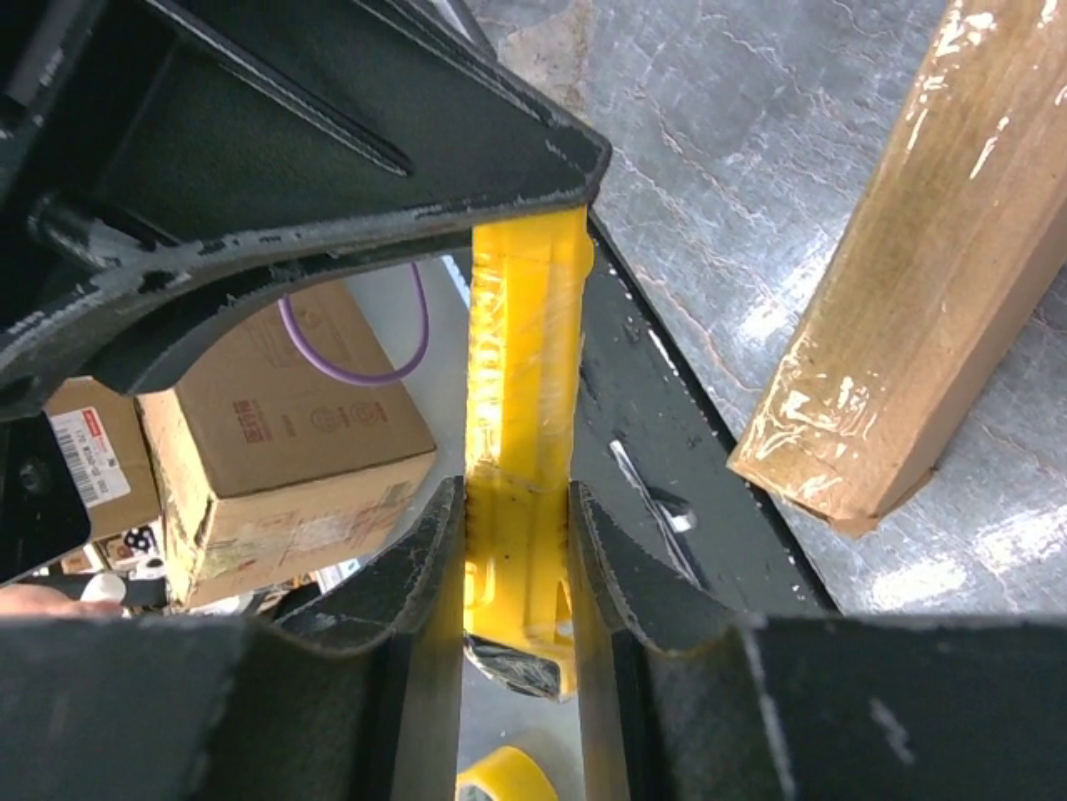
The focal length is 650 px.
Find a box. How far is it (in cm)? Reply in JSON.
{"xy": [290, 468], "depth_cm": 47.0}
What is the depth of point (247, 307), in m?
0.156
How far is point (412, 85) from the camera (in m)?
0.113
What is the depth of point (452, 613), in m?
0.102
